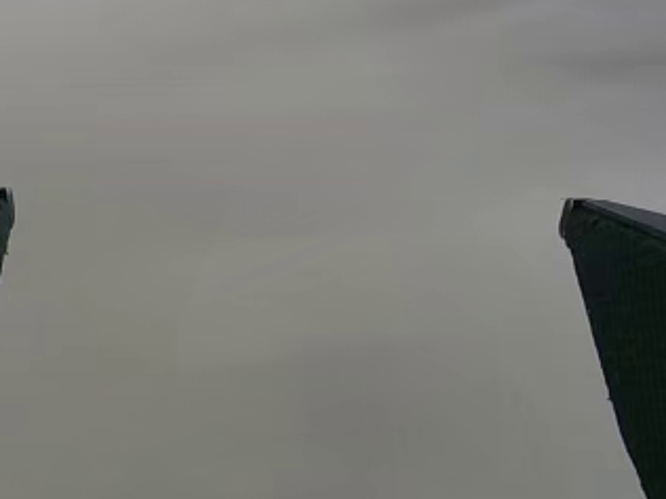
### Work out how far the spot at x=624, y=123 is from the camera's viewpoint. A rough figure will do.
Roughly 26cm

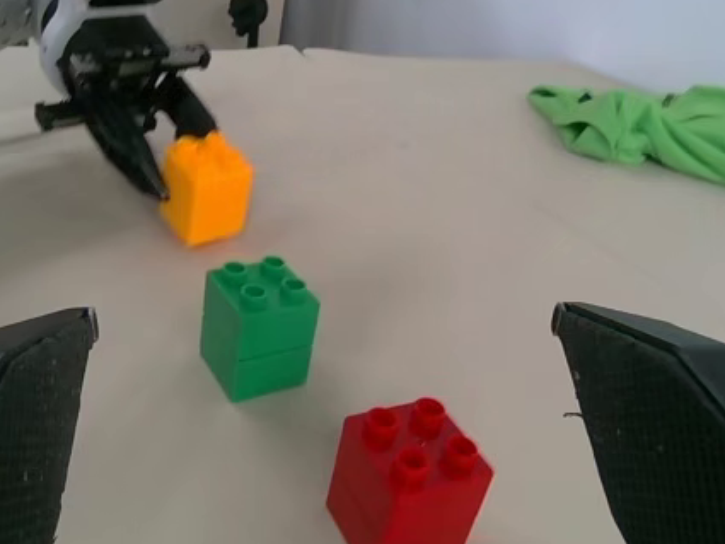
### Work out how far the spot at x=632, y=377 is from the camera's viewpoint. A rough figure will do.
Roughly 9cm

